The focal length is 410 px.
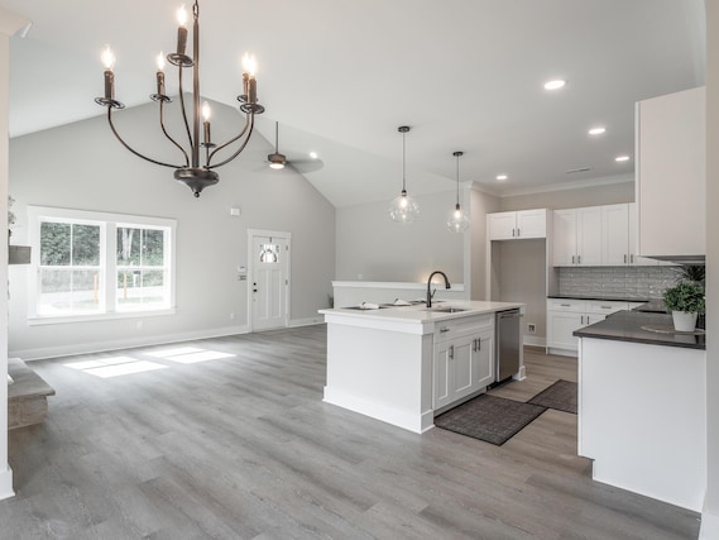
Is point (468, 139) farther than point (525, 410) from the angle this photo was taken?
Yes

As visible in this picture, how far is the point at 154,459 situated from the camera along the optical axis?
2.74 m

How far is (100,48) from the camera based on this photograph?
274 centimetres

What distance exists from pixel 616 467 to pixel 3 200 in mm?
3857

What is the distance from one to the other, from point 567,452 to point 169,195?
6.74m

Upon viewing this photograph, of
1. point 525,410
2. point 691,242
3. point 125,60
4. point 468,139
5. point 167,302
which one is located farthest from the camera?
point 167,302

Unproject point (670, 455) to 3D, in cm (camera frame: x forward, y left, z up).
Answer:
(230, -171, -102)

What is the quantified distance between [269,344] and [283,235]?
9.11 ft

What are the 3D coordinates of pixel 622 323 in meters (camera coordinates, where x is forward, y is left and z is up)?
(3.04, -1.92, -0.39)

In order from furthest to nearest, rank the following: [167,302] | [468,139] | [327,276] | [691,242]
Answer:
[327,276] > [167,302] > [468,139] > [691,242]

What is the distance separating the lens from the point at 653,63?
2993 millimetres

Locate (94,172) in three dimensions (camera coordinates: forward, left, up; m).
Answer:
(6.10, 3.98, 1.46)

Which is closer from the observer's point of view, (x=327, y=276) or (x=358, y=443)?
(x=358, y=443)

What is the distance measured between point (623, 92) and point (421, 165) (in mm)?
2918

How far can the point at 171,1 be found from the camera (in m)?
2.27

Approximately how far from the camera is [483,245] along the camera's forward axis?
7.22 metres

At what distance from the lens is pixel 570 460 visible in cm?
278

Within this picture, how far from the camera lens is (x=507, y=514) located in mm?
2160

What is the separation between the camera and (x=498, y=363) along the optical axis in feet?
14.4

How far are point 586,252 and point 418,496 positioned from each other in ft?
17.4

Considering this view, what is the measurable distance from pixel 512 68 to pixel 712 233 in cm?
183

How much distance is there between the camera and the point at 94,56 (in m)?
2.85

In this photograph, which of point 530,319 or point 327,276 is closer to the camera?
point 530,319
